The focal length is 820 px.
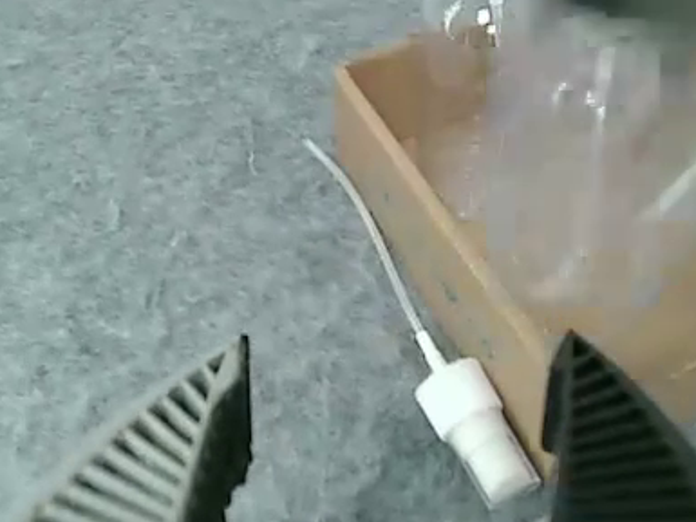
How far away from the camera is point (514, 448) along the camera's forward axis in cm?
25.0

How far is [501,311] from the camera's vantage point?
9.15 inches

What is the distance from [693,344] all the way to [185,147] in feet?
0.669

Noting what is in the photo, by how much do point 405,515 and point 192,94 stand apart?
19.5cm

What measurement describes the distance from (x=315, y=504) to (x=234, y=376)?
0.153 meters

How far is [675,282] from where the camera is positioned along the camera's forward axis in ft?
0.979

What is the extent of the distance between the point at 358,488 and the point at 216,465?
6.37 inches

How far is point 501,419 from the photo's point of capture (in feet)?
0.834

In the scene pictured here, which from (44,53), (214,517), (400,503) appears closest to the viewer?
(214,517)

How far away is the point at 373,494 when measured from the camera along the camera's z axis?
258mm

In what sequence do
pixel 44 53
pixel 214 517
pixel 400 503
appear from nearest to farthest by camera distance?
pixel 214 517 → pixel 400 503 → pixel 44 53

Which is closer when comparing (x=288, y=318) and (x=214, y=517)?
(x=214, y=517)

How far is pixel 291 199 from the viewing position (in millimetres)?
320

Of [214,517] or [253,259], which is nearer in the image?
[214,517]

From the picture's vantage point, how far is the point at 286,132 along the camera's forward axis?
339 millimetres

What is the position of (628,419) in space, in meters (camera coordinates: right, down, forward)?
(0.035, 0.020, 0.105)

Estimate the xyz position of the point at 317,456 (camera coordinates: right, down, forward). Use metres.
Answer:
(-0.010, 0.062, 0.265)

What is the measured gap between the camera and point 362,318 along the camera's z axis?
29.4 centimetres

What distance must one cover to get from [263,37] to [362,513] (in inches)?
8.56

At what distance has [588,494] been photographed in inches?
3.63

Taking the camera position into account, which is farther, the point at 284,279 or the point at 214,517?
the point at 284,279

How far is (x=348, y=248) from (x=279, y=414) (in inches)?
2.77

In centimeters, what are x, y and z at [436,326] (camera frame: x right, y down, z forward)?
(3.1, 2.3, 28.9)
